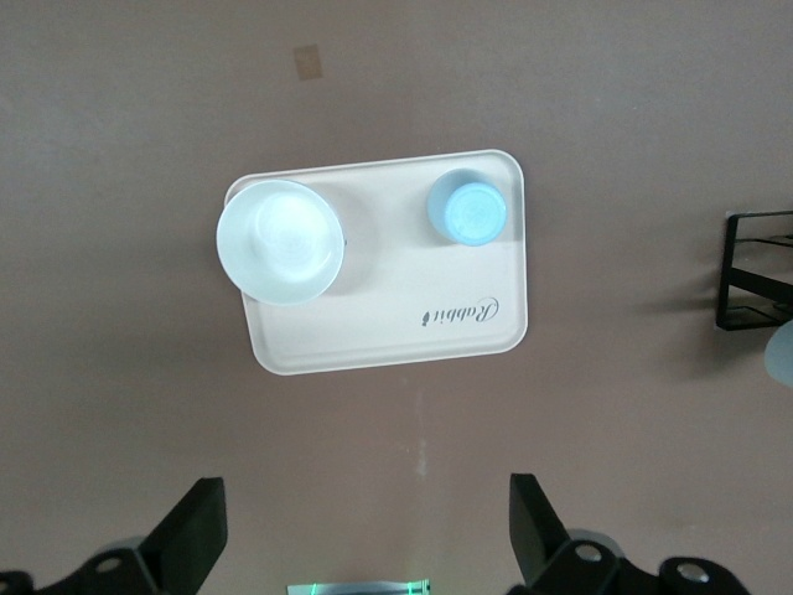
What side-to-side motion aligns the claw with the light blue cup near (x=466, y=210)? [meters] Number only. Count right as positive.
+0.067
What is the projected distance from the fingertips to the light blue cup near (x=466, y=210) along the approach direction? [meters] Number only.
0.266
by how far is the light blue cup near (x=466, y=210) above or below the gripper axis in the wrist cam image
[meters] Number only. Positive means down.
-0.120
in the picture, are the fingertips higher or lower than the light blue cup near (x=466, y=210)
lower
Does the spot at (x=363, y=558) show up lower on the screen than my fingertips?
yes
